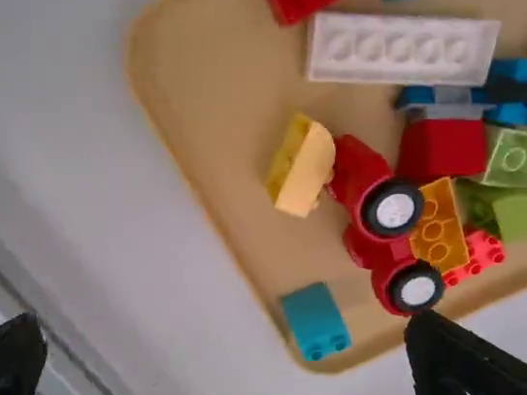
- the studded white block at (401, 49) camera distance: 198 mm
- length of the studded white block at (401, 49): 101 mm
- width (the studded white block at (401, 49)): 33 mm
